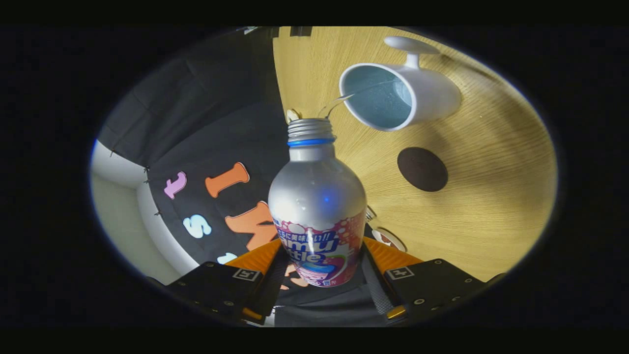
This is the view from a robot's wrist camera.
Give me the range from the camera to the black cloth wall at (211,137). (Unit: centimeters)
81.2
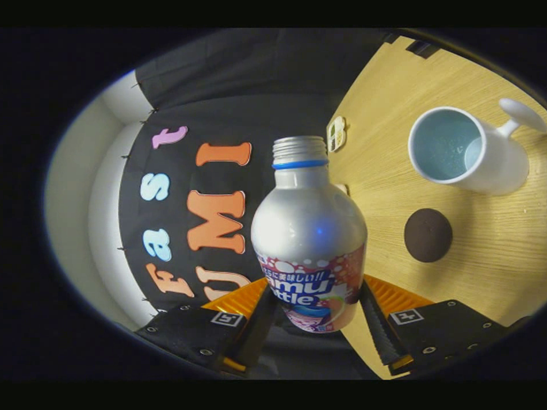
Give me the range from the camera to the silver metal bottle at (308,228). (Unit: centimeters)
7.8
